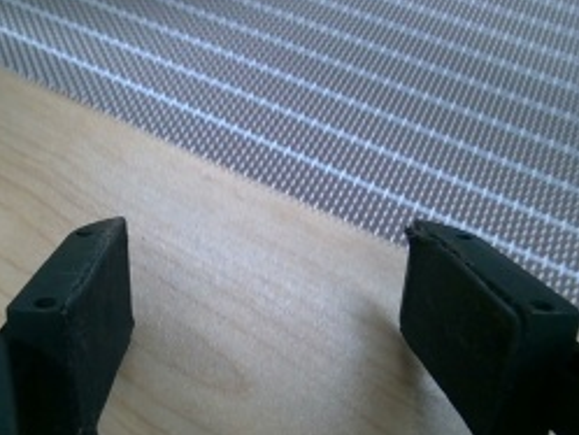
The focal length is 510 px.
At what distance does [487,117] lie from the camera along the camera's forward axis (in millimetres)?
152

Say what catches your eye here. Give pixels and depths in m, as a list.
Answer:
- mat (431, 101): 0.153 m

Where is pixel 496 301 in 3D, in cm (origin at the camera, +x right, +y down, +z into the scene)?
(2.9, 1.2, 7.5)

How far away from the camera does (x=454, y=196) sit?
13.6cm

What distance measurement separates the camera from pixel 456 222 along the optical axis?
131 mm

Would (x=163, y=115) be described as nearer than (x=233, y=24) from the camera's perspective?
Yes

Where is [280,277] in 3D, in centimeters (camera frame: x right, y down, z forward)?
(-0.2, 1.4, 11.7)

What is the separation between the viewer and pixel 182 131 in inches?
5.41

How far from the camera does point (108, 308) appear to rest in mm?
79

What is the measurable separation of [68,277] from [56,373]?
14mm

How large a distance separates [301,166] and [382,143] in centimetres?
2.4

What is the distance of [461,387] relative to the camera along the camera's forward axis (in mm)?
82

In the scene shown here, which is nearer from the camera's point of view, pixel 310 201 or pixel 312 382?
pixel 312 382

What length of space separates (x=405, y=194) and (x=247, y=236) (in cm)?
4.3

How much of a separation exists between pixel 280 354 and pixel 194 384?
0.76 inches

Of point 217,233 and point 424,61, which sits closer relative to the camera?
point 217,233

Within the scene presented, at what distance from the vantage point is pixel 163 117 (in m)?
0.139

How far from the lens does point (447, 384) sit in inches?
3.35
